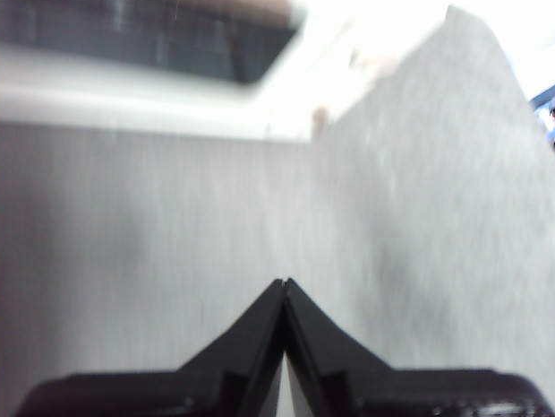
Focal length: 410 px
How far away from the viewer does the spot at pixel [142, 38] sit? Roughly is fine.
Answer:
Approximately 0.26 m
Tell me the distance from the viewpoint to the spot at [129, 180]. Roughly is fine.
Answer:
Approximately 0.35 m
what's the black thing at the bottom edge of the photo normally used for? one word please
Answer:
gripping
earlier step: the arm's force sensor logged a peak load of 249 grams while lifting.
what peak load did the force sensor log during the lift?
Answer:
it logged a peak load of 249 grams.
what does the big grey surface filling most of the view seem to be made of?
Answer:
some kind of fabric
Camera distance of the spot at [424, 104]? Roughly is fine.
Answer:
Approximately 0.66 m
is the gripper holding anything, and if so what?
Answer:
nothing that can be seen
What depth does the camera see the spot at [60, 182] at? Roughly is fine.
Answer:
Approximately 0.32 m
